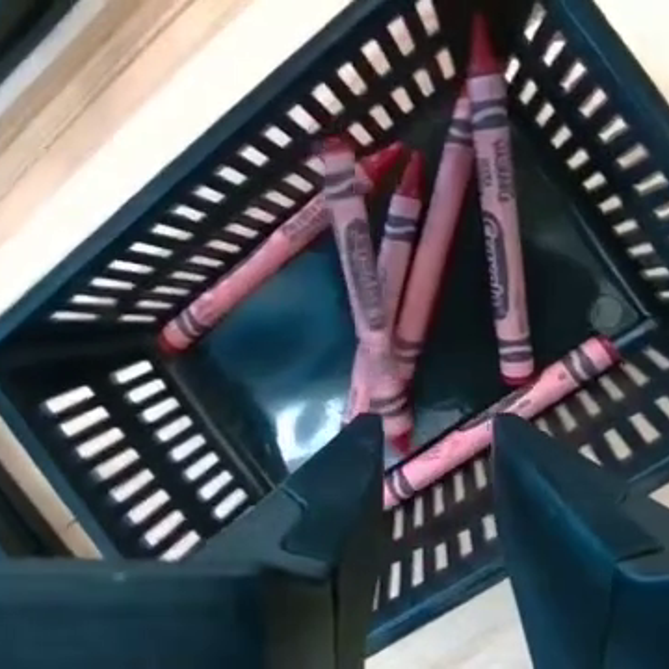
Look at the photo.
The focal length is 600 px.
Q: Cropping away the half of the image without the pink crayon near column 584, row 363, which half would be kept, left or right?
A: right
Q: Gripper shoves the pink crayon near column 584, row 363 sideways, camera view: which way does it go, right or left?
A: right
